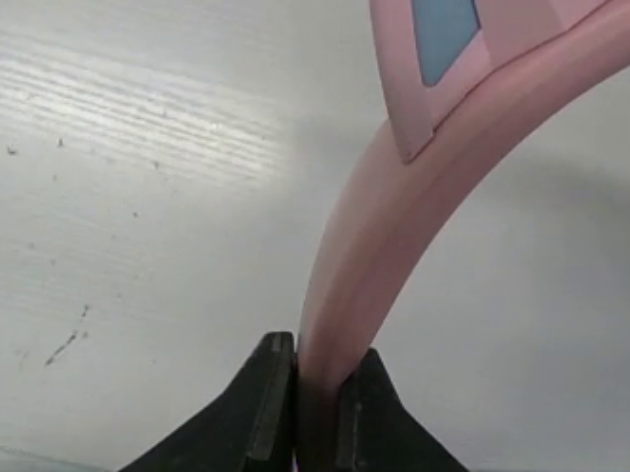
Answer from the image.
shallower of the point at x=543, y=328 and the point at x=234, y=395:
the point at x=234, y=395
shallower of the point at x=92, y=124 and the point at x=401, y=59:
the point at x=401, y=59
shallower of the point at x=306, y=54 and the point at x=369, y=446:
the point at x=369, y=446
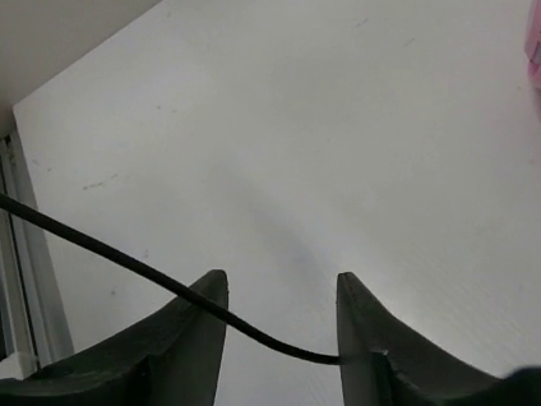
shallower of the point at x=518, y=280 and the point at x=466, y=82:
the point at x=518, y=280
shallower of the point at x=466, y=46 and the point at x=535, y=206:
the point at x=535, y=206
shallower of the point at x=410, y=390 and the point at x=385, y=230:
the point at x=410, y=390
